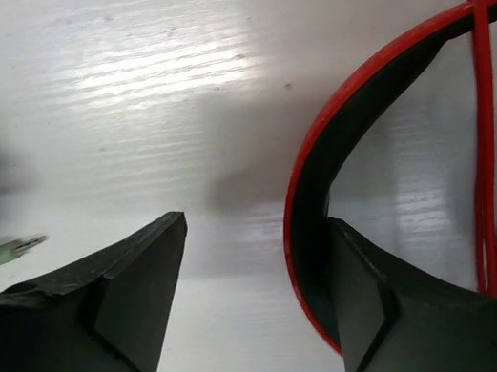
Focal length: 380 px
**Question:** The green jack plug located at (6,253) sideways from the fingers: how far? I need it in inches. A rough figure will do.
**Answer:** Maybe 5 in to the left.

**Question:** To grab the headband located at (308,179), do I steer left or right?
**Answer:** Should be right.

